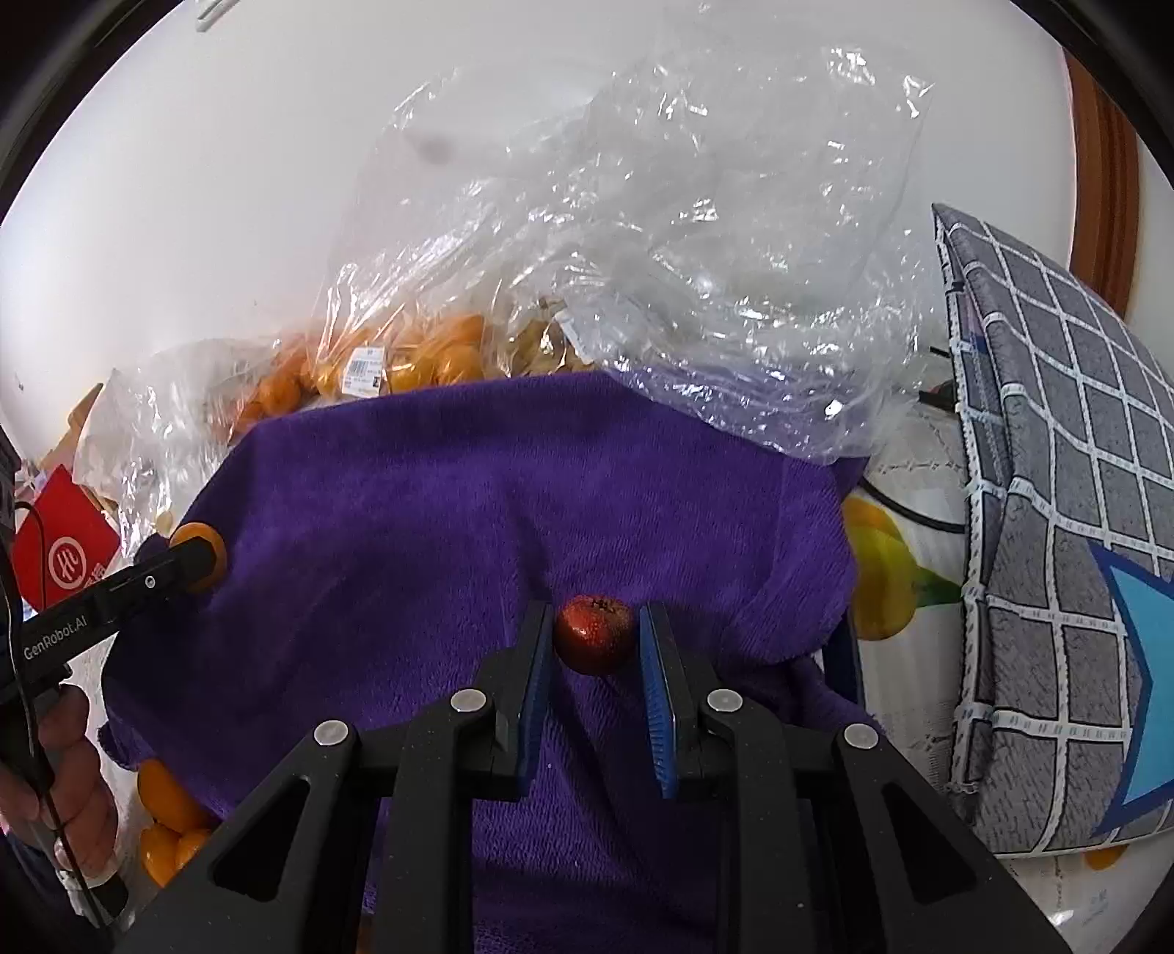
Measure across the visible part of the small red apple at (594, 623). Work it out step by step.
Real size ~ 2.2 cm
Edges: (592, 675), (596, 596)
Size in pixels = sqrt((596 - 592)**2 + (675 - 596)**2) = 79 px
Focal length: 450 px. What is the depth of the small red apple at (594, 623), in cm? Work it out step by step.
Distance = focal length * real size / size in pixels = 450 * 2.2 / 79 = 12.5 cm
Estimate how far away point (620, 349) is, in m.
0.193
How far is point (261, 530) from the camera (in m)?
0.216
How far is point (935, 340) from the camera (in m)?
0.213
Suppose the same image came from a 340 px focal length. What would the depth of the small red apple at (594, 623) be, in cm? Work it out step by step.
Distance = focal length * real size / size in pixels = 340 * 2.2 / 79 = 9.5 cm
